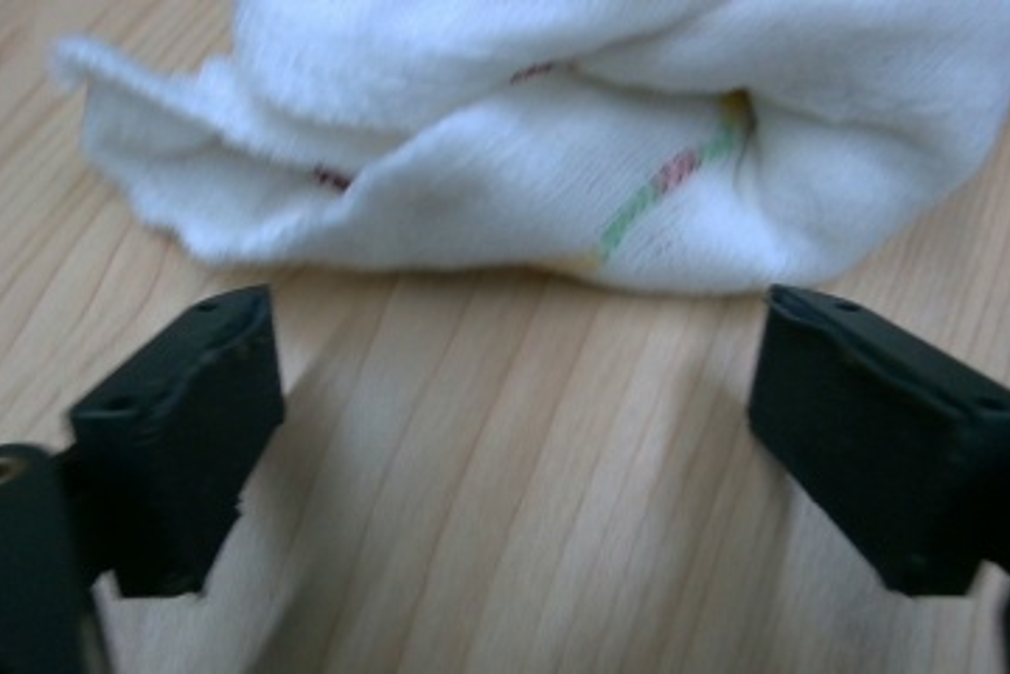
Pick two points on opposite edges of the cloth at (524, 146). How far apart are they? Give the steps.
Actual size ≈ 15.7 cm
Endpoints: (85, 146), (988, 146)
Apparent size = 988 - 85 = 903 px
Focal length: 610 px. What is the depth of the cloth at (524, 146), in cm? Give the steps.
Depth = focal length × actual size / apparent size = 610 × 15.7 / 903 = 10.6 cm
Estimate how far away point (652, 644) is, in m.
0.087
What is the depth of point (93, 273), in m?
0.113
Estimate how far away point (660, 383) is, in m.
0.104
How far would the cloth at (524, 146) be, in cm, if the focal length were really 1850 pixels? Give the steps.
Depth = focal length × actual size / apparent size = 1850 × 15.7 / 903 = 32.2 cm
